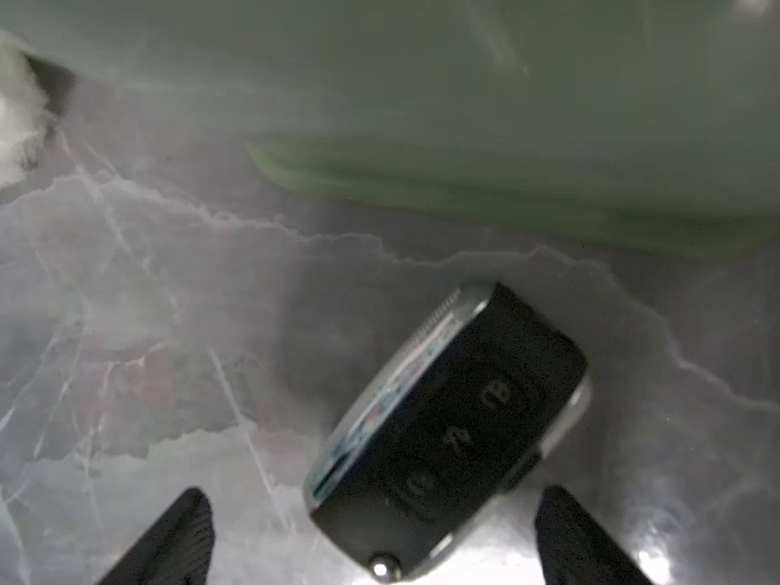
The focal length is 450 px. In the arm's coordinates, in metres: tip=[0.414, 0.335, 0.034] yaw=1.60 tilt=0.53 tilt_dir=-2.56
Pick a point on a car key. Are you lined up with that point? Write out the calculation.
Car key: at (449, 433)
Going straight down, the gripper lands at: (360, 513)
Gap right in the picture ≈ 0.019 m
Gap up in the picture ≈ 0.018 m
Picture right, in the arm's axes = (cos(yaw), sin(yaw)) = (cos(1.60), sin(1.60)) = (-0.029, 1.000)
Picture up, in the arm's axes = (-sin(yaw), cos(yaw)) = (-1.000, -0.029)
Move = gap right × picture right + gap up × picture up = 0.019 × (-0.029, 1.000) + 0.018 × (-1.000, -0.029) = (-0.019, 0.018) m
Goal = tip + move = (0.414, 0.335) + (-0.019, 0.018) = (0.395, 0.353) m
Distance to move = √((-0.019)² + 0.018²) = 0.026 m
Lined up (within 0.02 m)? 0.026 ≥ 0.02, so no
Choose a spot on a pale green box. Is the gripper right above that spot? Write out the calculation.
Pale green box: at (497, 197)
Going straight down, the gripper lands at: (360, 513)
Gap right in the picture ≈ 0.027 m
Gap up in the picture ≈ 0.063 m
Picture right, in the arm's axes = (cos(yaw), sin(yaw)) = (cos(1.60), sin(1.60)) = (-0.029, 1.000)
Picture up, in the arm's axes = (-sin(yaw), cos(yaw)) = (-1.000, -0.029)
Move = gap right × picture right + gap up × picture up = 0.027 × (-0.029, 1.000) + 0.063 × (-1.000, -0.029) = (-0.064, 0.025) m
Goal = tip + move = (0.414, 0.335) + (-0.064, 0.025) = (0.350, 0.360) m
Distance to move = √((-0.064)² + 0.025²) = 0.069 m
Lined up (within 0.02 m)? 0.069 ≥ 0.02, so no
